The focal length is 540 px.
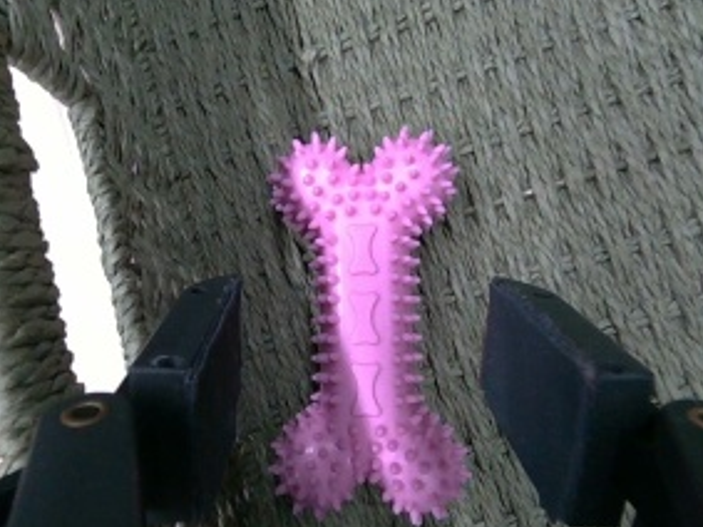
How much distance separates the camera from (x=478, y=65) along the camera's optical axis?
0.643 feet

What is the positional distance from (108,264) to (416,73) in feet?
0.423

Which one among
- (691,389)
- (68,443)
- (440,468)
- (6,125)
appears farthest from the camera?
(691,389)

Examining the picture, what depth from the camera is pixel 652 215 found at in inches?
7.31

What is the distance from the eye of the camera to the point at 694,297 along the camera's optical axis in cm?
18.1

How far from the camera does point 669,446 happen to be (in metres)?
0.065

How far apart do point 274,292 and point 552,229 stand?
0.319ft

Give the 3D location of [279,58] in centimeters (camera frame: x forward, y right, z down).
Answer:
(20.2, -2.7, -7.7)

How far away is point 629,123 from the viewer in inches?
7.46

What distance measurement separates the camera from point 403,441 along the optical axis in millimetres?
154

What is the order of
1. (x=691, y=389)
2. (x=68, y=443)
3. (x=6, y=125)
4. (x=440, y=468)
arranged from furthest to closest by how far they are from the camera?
1. (x=691, y=389)
2. (x=440, y=468)
3. (x=6, y=125)
4. (x=68, y=443)

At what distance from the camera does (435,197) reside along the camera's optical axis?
166 millimetres

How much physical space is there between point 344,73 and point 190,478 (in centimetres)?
16.3

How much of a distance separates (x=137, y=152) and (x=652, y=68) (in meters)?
0.172

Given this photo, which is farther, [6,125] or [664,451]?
[6,125]

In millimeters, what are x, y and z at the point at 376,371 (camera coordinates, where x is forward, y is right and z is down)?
(156, 7, 31)

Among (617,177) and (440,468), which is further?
(617,177)

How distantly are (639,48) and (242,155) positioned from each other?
0.142m

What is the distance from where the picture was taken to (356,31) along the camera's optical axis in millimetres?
201

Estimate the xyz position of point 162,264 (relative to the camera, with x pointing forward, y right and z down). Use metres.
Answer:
(0.152, -0.055, 0.000)

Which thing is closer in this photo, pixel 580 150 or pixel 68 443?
pixel 68 443

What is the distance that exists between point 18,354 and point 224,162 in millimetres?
133

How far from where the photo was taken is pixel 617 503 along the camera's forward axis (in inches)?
2.95
